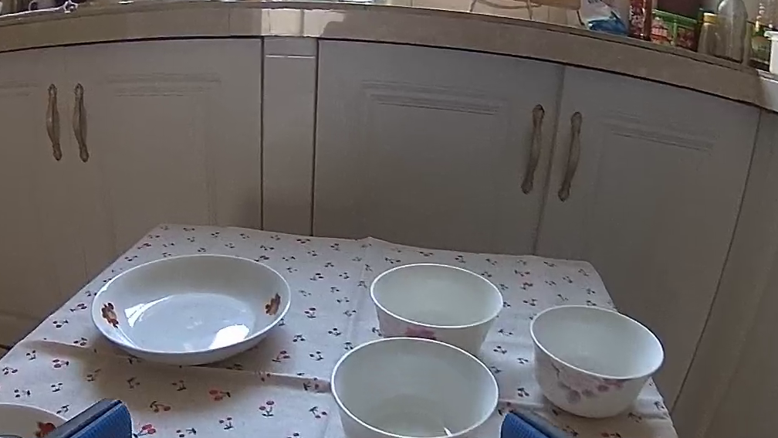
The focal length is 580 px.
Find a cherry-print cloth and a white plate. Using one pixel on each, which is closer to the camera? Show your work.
Cherry-print cloth: pixel (266, 402), depth ~ 42.8 cm
White plate: pixel (197, 307), depth ~ 55.2 cm
Depths: 42.8 < 55.2
Answer: cherry-print cloth
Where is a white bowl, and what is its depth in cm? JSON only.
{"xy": [412, 398], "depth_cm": 40.8}
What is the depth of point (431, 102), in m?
0.85
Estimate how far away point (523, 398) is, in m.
0.43
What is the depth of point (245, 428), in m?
0.40
